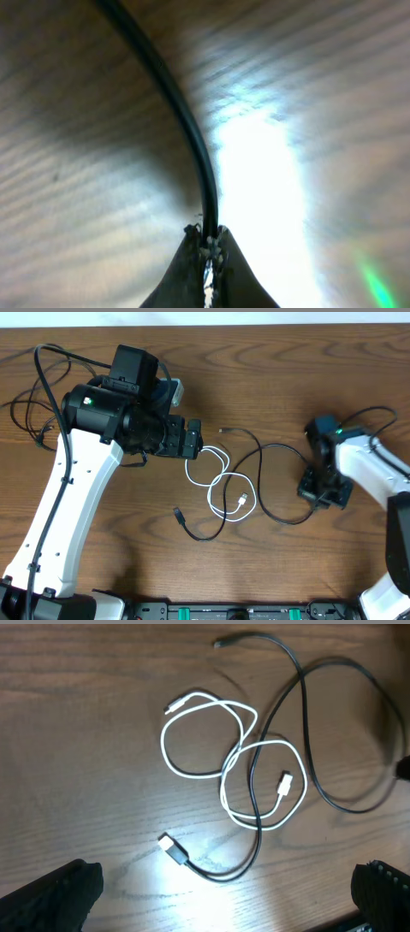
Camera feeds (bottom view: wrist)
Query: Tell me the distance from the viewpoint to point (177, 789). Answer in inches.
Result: about 12.6 in
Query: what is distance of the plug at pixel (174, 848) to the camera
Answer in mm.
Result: about 330 mm
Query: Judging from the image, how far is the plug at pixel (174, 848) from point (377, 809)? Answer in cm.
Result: about 29.5 cm
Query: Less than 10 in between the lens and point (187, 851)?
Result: no
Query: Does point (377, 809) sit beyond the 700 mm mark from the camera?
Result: no
